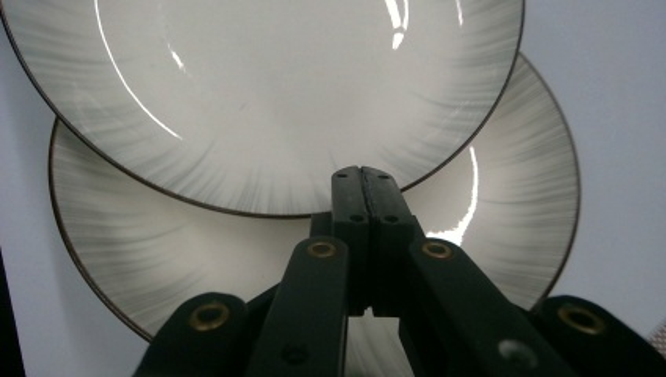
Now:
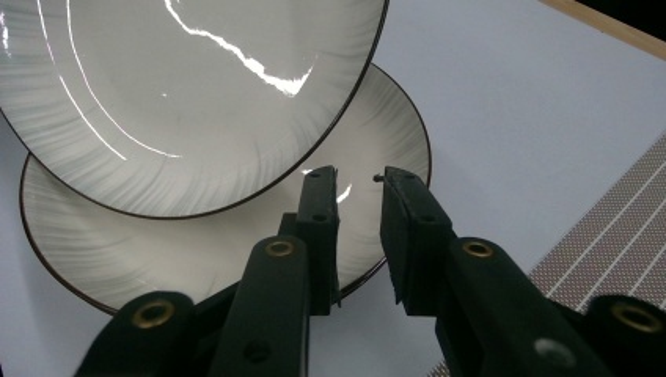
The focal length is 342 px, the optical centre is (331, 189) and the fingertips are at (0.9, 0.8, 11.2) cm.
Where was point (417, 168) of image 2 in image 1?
[554, 184]
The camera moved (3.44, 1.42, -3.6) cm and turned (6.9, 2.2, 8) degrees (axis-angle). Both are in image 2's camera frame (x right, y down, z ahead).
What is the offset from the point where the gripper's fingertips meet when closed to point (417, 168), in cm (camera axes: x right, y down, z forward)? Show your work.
In image 1: (554, 184)
Lens distortion: small
Without the rotation = (554, 184) rotated by (-6.9, -2.2, -8) degrees = (536, 195)
Shift in x = 536 - 417 = 119 px
Pixels from centre = 536 - 331 = 205 px
Depth = (focal length × move right - pixels from centre × move ahead) / shift = (342 × 3.44 - 205 × (-3.6)) / 119 = (1176.48 - (-738)) / 119 = 1914.48 / 119 = 16.1 cm
Right of the camera = (x - centre x) × depth / focal length = (417 - 331) × 16.1 / 342 = 4.0 cm
Down from the camera = (y - centre y) × depth / focal length = (168 - 189) × 16.1 / 342 = -1.0 cm
Offset = (right, down, depth) - fingertips = (4.0, -1.0, 16.1) - (0.9, 0.8, 11.2) = (3.1, -1.8, 4.9) cm
If I closed now, would that point be between the fingertips? no
